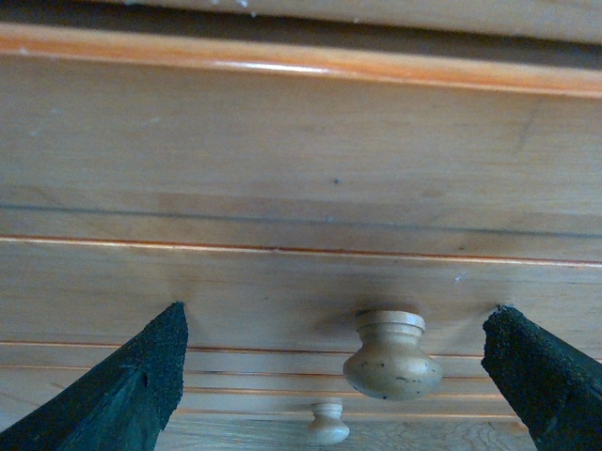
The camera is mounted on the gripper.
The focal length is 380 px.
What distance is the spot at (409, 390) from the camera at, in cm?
~9.2 centimeters
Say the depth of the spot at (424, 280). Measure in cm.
~8.6 centimeters
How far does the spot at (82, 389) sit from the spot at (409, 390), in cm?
~7.1 centimeters
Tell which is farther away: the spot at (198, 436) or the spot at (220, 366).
the spot at (198, 436)
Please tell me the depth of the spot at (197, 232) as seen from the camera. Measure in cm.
~7.1 centimeters
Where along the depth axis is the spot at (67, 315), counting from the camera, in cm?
~10.5 centimeters
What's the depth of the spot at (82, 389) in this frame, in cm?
~6.6 centimeters
